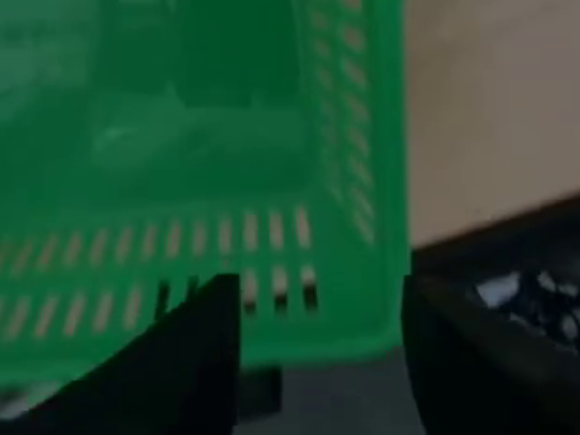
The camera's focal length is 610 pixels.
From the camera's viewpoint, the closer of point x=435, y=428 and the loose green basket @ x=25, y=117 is point x=435, y=428.
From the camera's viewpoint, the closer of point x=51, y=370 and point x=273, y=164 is point x=51, y=370.
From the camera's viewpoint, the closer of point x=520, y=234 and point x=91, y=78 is point x=91, y=78.
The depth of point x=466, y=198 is 185 millimeters.
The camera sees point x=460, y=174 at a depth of 182 millimeters.
